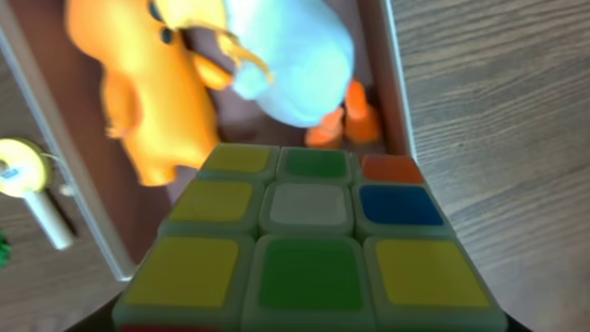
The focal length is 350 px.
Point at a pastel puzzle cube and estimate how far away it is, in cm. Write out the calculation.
Location: (430, 292)
Edges: (371, 284), (484, 284)
Span in pixels = 484 - 371 = 113 px
Actual span ~ 2.0 cm
Distance from the camera = focal length * actual span / span in pixels = 350 * 2.0 / 113 = 6.2 cm
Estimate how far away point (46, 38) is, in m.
0.196
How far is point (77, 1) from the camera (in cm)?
19.8
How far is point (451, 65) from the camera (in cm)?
26.6
